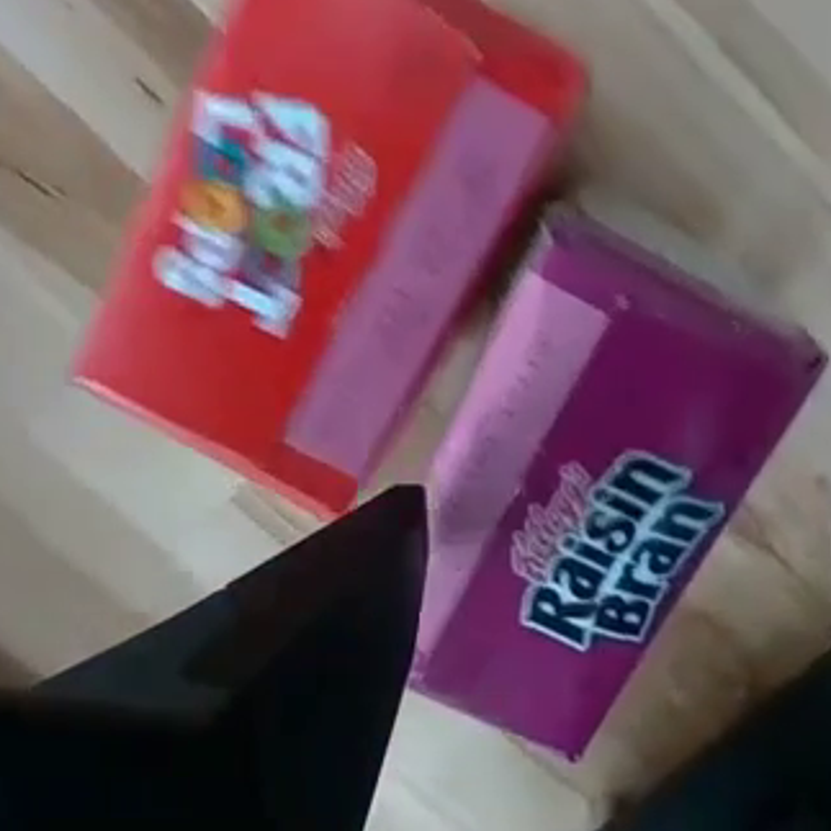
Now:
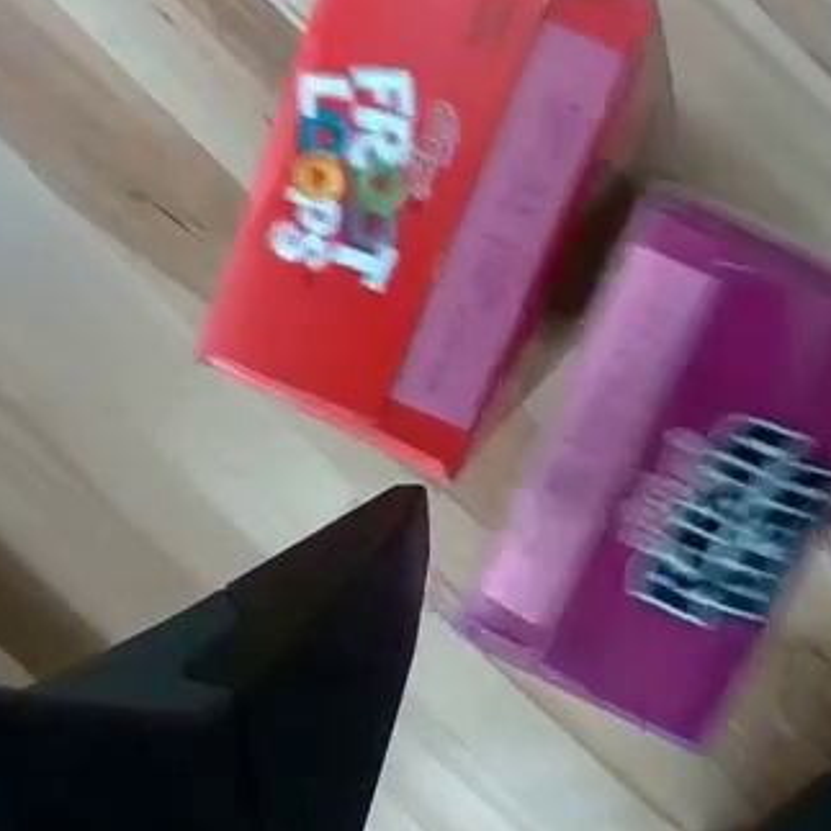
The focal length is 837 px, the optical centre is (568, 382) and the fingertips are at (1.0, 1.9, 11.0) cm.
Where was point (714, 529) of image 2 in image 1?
[605, 561]
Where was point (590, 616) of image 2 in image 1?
[476, 642]
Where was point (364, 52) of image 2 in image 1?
[273, 83]
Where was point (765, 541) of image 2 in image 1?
[654, 571]
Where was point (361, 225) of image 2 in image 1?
[259, 263]
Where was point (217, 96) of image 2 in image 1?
[85, 55]
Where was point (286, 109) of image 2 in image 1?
[179, 124]
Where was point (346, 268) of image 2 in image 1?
[239, 307]
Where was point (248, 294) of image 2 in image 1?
[130, 322]
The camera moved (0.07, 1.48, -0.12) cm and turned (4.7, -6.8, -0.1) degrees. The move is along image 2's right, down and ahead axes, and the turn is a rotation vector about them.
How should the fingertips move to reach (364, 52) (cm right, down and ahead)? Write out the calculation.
Match in image 1: (273, 83)
Lens distortion: small
With the camera's turn undone = (273, 83) rotated by (-4.7, 6.8, 0.1) degrees = (387, 166)
Disparity in y = 166 - 52 = 114 px
Pixels from centre = 166 - 382 = -216 px
Depth = (focal length × move down - pixels from centre × move ahead) / disparity = (837 × 1.48 - (-216) × (-0.12)) / 114 = (1238.76 - 25.92) / 114 = 1212.84 / 114 = 10.6 cm
Right of the camera = (x - centre x) × depth / focal length = (364 - 568) × 10.6 / 837 = -2.6 cm
Down from the camera = (y - centre y) × depth / focal length = (52 - 382) × 10.6 / 837 = -4.2 cm
From the fingertips = (right, down, depth) - fingertips = (-2.6, -4.2, 10.6) - (1.0, 1.9, 11.0) = (-3.6, -6.1, -0.4) cm
Between the fingers? no
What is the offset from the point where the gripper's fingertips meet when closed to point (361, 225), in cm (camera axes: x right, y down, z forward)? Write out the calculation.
Match in image 1: (259, 263)
Lens distortion: small
With the camera's turn undone = (259, 263) rotated by (-4.7, 6.8, 0.1) degrees = (370, 335)
Disparity in y = 335 - 225 = 110 px
Pixels from centre = 335 - 382 = -47 px
Depth = (focal length × move down - pixels from centre × move ahead) / disparity = (837 × 1.48 - (-47) × (-0.12)) / 110 = (1238.76 - 5.64) / 110 = 1233.12 / 110 = 11.2 cm
Right of the camera = (x - centre x) × depth / focal length = (361 - 568) × 11.2 / 837 = -2.8 cm
Down from the camera = (y - centre y) × depth / focal length = (225 - 382) × 11.2 / 837 = -2.1 cm
From the fingertips = (right, down, depth) - fingertips = (-2.8, -2.1, 11.2) - (1.0, 1.9, 11.0) = (-3.8, -4.0, 0.2) cm
Between the fingers? no
